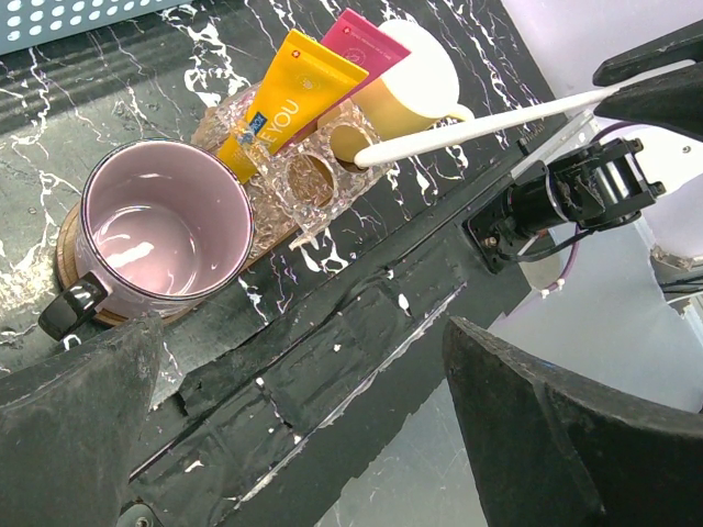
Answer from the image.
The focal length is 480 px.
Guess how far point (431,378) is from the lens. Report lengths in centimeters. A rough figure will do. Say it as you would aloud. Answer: forty-six centimetres
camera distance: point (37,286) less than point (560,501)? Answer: no
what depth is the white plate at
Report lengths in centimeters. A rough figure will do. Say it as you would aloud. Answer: not in frame
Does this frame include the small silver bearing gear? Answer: no
